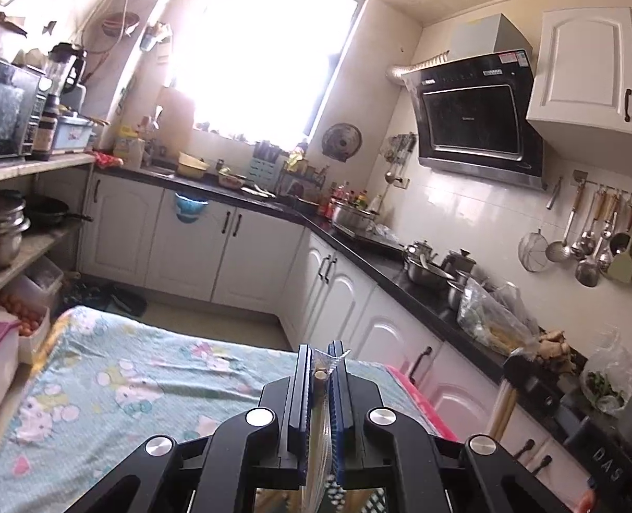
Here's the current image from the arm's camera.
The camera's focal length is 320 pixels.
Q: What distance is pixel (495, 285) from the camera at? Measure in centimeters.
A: 124.1 centimeters
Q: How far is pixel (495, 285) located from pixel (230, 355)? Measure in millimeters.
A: 1143 millimeters
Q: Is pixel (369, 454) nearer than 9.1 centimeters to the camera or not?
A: Yep
